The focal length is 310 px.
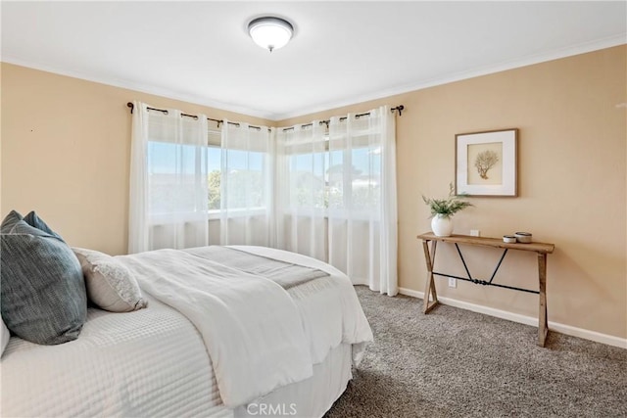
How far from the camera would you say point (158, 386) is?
1.11 meters

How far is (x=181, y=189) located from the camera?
153 inches

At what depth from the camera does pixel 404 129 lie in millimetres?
3762

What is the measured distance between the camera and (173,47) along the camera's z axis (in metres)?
2.67

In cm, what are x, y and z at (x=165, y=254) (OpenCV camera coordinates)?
(-114, 35, 240)

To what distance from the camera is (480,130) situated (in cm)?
319

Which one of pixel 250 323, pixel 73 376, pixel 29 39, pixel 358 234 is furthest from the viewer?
pixel 358 234

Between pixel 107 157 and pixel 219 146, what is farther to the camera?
pixel 219 146

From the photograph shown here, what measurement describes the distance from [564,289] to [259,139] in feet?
13.4

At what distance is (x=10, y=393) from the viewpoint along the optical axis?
900 millimetres

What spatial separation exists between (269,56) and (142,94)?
179cm

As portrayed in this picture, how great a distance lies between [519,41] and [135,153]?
3.92 m

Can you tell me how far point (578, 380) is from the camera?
2.09m

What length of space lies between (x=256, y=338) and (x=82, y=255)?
93cm

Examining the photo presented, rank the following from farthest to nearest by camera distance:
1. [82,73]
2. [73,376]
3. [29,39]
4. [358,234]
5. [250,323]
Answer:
[358,234]
[82,73]
[29,39]
[250,323]
[73,376]

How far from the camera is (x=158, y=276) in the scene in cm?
181

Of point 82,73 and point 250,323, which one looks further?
point 82,73

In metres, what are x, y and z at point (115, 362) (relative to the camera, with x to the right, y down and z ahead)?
(-0.68, 0.53, 1.07)

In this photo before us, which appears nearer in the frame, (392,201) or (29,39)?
(29,39)

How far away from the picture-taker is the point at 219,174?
14.2 feet

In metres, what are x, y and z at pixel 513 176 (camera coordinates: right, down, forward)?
(1.92, -0.31, 2.99)

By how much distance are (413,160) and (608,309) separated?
7.23 feet

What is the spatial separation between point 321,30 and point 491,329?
9.70 feet
